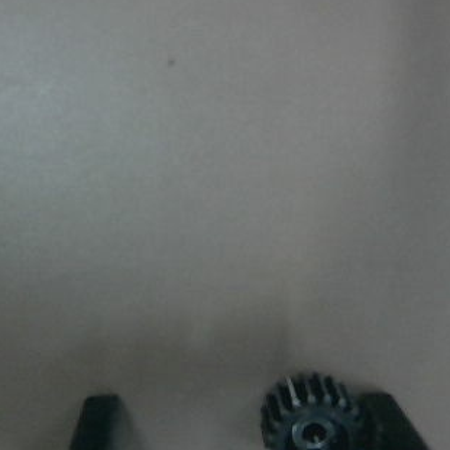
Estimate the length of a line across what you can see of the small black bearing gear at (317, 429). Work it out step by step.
Real size ~ 2.2 cm
Edges: (262, 429), (366, 429)
Apparent size = 366 - 262 = 104 px
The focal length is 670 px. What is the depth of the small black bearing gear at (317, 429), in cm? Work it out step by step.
Distance = focal length * real size / apparent size = 670 * 2.2 / 104 = 14.2 cm
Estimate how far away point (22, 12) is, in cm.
13.4
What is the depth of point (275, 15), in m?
0.134
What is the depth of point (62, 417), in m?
0.152
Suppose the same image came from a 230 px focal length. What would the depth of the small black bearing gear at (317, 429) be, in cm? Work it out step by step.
Distance = focal length * real size / apparent size = 230 * 2.2 / 104 = 4.9 cm
